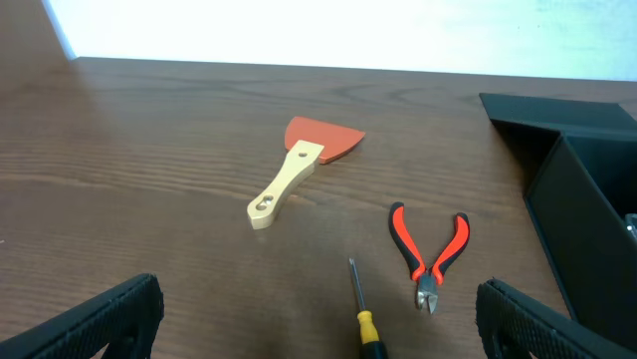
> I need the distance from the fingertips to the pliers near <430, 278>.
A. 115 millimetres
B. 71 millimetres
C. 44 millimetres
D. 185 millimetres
D
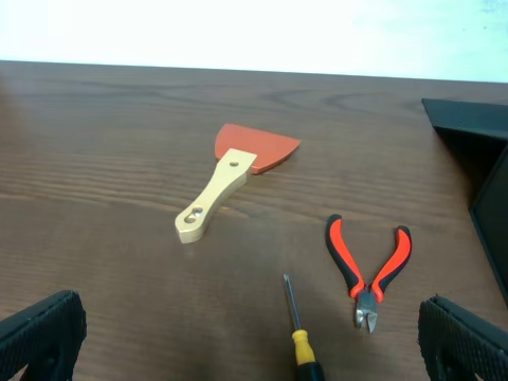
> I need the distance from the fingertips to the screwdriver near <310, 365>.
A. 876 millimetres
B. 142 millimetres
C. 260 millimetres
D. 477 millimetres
B
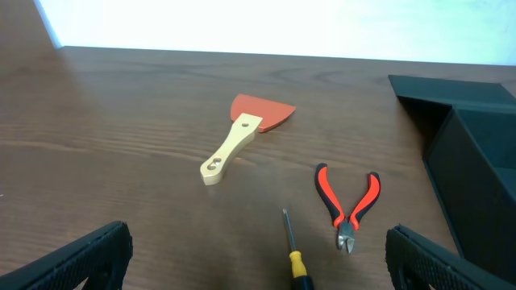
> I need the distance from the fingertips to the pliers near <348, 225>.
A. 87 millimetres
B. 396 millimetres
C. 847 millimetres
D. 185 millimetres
D
